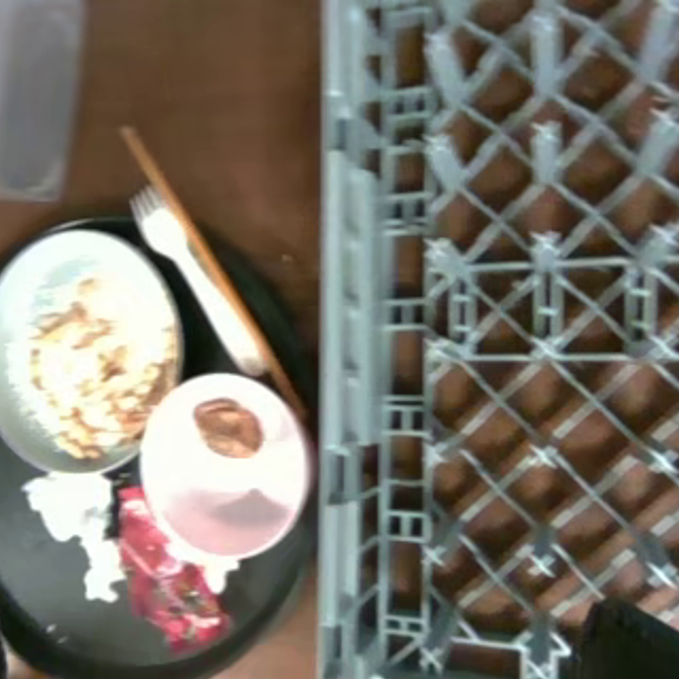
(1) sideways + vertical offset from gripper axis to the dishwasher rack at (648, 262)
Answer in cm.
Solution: It's 19.8 centimetres to the right and 2.8 centimetres down in the gripper's frame.
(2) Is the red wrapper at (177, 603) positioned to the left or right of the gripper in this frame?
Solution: It's left for the red wrapper at (177, 603).
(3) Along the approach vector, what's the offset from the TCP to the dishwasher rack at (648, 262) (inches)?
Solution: That'd be 12.1 inches.
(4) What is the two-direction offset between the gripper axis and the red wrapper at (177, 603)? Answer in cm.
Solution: To center the red wrapper at (177, 603) on the tool axis, the gripper moves 8.3 centimetres to the left and 27.3 centimetres down.
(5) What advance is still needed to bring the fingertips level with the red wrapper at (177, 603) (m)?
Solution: 0.303 metres.
